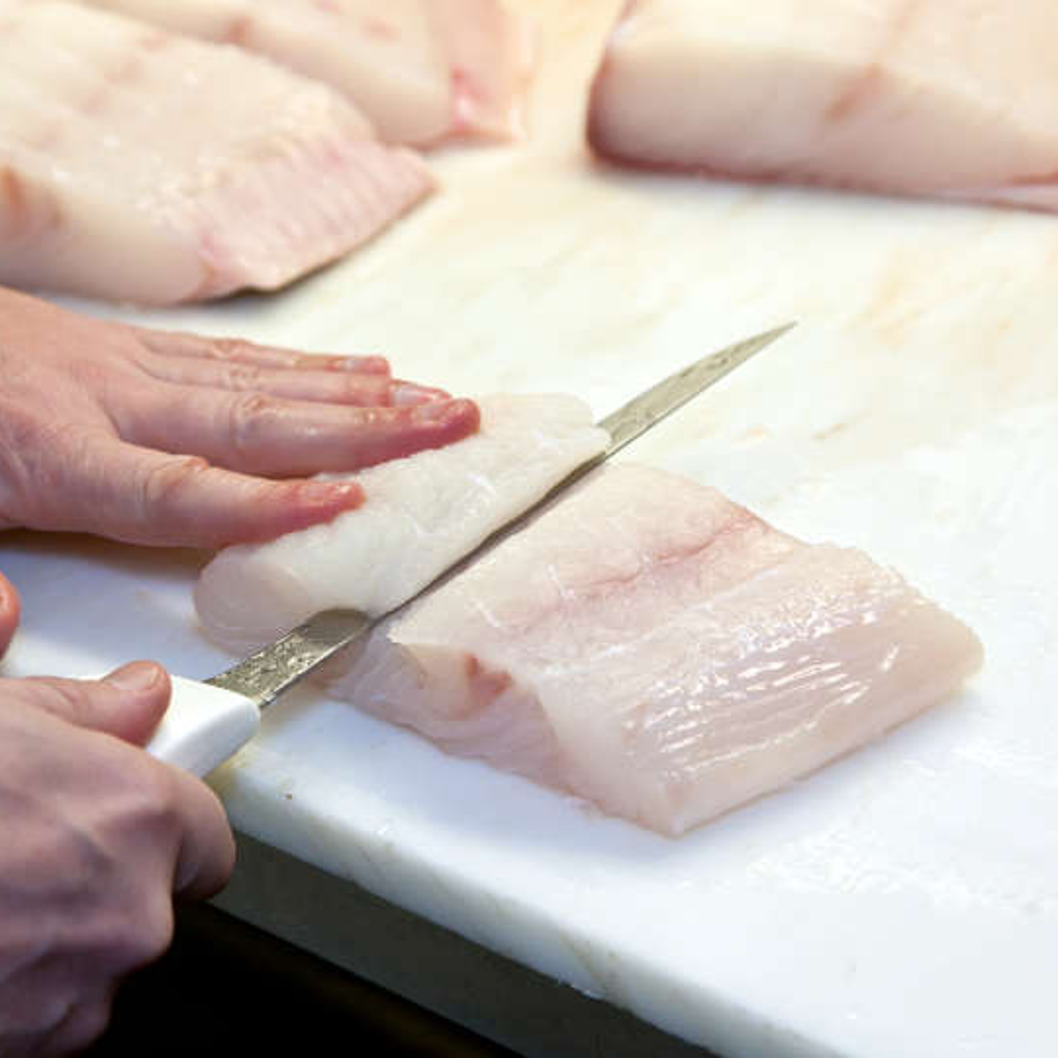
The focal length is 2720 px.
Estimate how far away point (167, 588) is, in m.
0.74
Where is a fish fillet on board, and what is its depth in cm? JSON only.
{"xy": [600, 625], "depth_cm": 66.6}
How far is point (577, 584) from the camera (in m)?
0.68
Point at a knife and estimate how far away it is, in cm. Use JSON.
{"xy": [334, 629], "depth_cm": 68.3}
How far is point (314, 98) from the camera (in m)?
0.94
